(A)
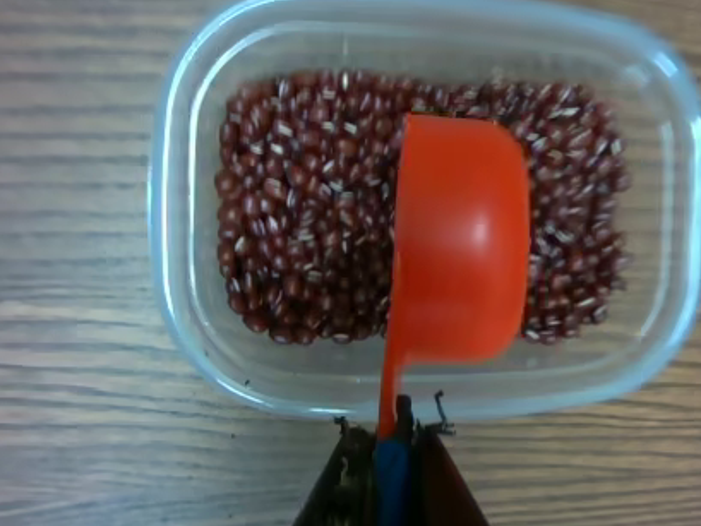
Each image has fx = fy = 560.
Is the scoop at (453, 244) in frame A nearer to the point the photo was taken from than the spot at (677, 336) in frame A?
yes
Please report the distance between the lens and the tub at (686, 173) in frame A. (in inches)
6.2
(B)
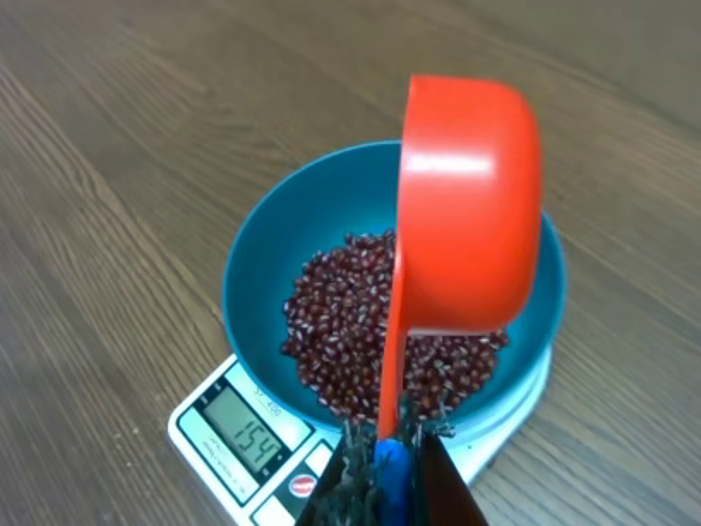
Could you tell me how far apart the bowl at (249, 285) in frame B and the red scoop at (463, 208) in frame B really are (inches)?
8.2
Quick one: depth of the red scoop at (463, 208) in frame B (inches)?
4.2
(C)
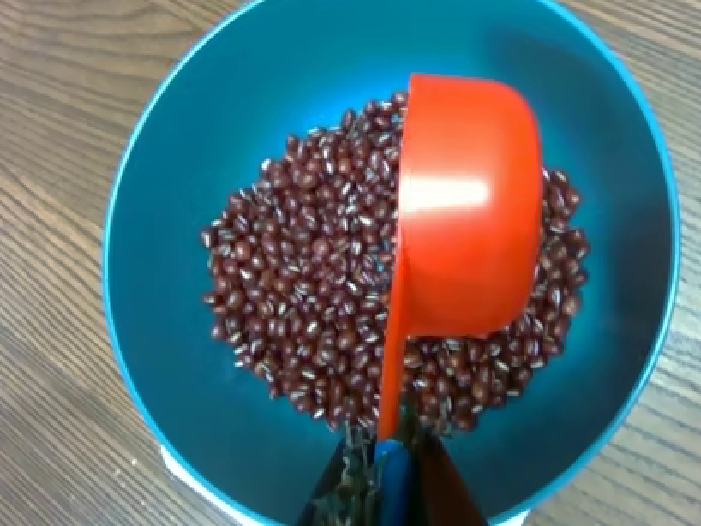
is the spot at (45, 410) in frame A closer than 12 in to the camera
yes
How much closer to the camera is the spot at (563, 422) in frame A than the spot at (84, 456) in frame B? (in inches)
4.5
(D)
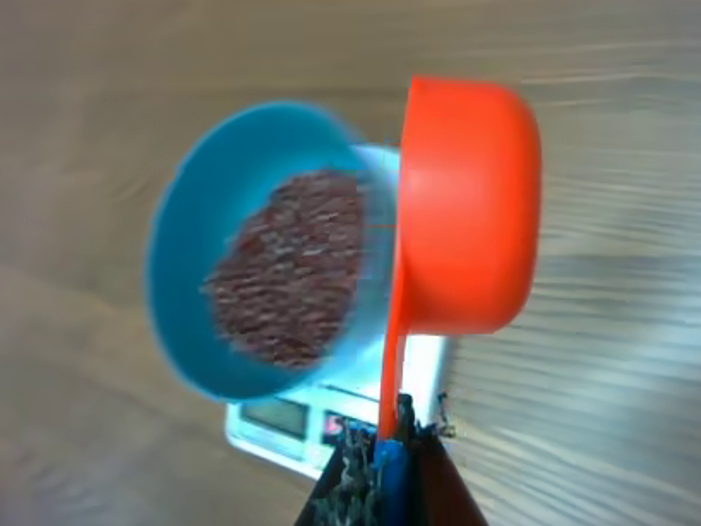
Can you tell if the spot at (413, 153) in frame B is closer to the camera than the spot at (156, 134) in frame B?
yes
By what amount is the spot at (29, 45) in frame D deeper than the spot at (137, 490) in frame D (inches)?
9.6
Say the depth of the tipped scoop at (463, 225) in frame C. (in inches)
4.2
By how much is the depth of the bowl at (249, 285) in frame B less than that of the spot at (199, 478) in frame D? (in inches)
5.6
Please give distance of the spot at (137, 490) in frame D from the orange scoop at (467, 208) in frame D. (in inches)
18.3
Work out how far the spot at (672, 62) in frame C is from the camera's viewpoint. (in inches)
9.1
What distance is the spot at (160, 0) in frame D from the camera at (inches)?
23.1
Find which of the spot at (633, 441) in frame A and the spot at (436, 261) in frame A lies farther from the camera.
spot at (633, 441) in frame A
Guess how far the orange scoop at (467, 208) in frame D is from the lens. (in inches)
4.2
